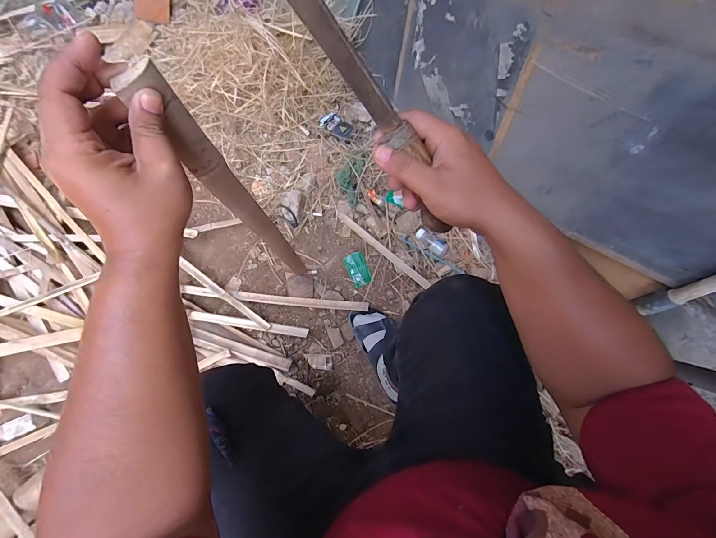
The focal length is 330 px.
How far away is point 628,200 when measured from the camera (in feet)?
2.084

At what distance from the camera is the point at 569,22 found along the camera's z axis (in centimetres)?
54.6

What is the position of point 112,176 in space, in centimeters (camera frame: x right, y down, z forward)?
(-16.1, -6.1, 21.5)

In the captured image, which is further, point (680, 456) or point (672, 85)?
point (672, 85)

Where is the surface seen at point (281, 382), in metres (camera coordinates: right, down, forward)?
(-0.185, 0.275, 0.788)

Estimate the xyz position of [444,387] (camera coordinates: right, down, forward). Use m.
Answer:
(0.115, 0.157, 0.434)

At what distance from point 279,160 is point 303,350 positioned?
24.16 inches

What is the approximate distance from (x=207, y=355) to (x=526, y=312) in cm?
76.7

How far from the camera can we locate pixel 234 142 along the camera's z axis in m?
1.073

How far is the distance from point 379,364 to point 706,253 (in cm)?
68.1

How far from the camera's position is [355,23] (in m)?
1.022

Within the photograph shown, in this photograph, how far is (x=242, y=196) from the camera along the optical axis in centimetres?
42.5

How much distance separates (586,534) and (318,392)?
0.669 metres

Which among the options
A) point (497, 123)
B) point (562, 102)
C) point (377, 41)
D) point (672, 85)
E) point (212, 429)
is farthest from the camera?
point (377, 41)

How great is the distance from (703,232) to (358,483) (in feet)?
2.416

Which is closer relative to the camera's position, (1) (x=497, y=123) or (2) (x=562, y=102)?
(2) (x=562, y=102)

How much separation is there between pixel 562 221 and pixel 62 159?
2.796ft

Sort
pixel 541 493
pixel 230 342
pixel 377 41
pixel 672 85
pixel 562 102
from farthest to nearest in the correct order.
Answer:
pixel 377 41, pixel 230 342, pixel 562 102, pixel 672 85, pixel 541 493

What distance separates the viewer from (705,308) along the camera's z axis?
0.688 m

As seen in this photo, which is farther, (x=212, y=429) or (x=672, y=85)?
(x=672, y=85)

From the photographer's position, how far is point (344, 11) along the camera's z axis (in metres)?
1.072

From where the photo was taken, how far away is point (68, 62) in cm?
19.7

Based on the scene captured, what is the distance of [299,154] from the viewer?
1057 mm
